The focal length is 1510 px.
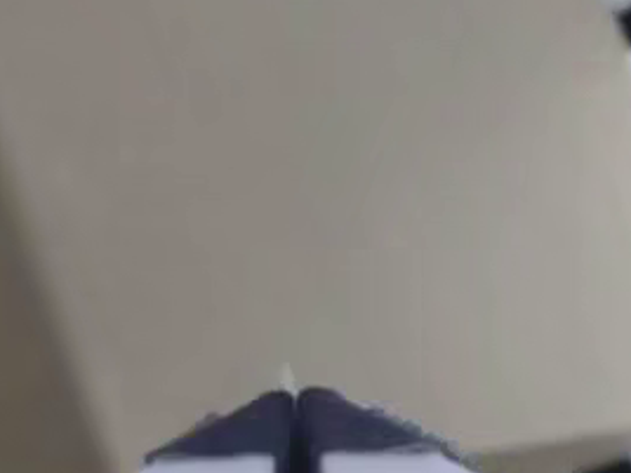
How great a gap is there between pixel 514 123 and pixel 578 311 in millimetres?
56

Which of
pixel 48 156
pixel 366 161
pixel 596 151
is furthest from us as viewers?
pixel 596 151

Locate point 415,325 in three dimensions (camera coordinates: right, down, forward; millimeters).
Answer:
(20, 18, 296)

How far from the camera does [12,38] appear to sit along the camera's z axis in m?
0.22

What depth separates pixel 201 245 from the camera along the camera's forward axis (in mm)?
240

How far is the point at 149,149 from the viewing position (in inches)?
9.45

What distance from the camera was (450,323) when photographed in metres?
0.31

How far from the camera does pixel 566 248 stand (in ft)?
1.30

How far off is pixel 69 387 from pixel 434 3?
0.22 m

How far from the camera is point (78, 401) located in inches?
7.88

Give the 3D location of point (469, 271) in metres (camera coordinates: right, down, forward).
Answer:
(0.034, 0.008, 0.332)

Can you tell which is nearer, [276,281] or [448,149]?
[276,281]

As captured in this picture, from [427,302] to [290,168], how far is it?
0.149ft

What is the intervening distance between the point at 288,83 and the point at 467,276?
6.4 cm

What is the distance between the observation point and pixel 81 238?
0.700 feet

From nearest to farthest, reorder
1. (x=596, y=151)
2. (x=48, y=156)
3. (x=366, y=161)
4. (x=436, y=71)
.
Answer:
(x=48, y=156)
(x=366, y=161)
(x=436, y=71)
(x=596, y=151)

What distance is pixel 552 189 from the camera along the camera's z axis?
40.9 centimetres

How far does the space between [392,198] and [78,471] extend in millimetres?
129

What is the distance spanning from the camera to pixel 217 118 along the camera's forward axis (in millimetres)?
265

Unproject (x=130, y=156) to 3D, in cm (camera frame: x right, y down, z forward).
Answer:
(-2.9, -1.2, 23.4)

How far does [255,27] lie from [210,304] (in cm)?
7.9

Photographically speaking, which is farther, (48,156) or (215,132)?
(215,132)

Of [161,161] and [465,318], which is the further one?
[465,318]
